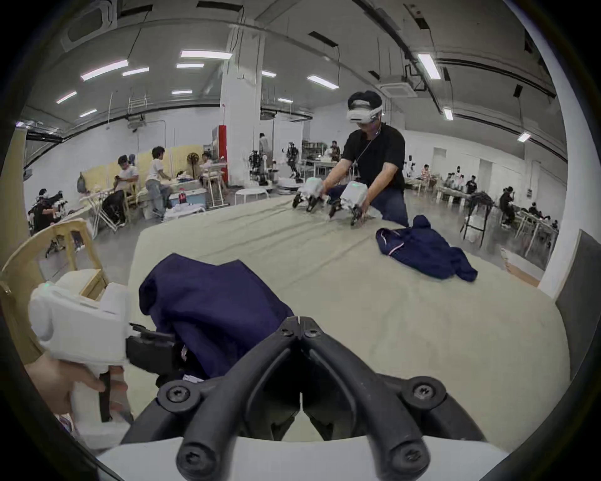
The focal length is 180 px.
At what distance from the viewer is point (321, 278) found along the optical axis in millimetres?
450

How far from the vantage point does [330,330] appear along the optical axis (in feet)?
1.004

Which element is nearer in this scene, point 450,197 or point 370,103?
point 370,103

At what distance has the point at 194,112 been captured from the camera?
19.358 feet

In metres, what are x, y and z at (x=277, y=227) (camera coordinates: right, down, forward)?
(-0.098, -0.056, 0.751)

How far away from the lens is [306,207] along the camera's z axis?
103.5 cm

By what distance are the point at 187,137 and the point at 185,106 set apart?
1.598 m

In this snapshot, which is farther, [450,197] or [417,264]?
[450,197]

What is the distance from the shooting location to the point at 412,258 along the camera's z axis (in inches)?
19.89

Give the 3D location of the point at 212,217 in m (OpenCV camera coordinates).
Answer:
(-0.478, -0.130, 0.887)

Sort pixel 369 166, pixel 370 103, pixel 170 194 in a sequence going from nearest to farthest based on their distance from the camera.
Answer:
pixel 370 103 < pixel 369 166 < pixel 170 194

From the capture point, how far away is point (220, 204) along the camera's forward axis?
2.983 meters

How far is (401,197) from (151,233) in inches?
58.05

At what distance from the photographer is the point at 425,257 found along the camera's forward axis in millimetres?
486

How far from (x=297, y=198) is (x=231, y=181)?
12.362ft

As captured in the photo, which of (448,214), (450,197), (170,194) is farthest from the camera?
(450,197)

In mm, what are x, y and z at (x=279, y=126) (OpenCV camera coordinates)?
(-628, -3357, 4492)

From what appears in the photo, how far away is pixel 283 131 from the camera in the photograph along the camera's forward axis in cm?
464.0

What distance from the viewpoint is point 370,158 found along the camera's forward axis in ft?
3.447

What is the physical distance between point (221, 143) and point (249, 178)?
1333 mm

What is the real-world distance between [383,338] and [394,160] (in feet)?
3.166

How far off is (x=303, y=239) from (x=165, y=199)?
8.945ft
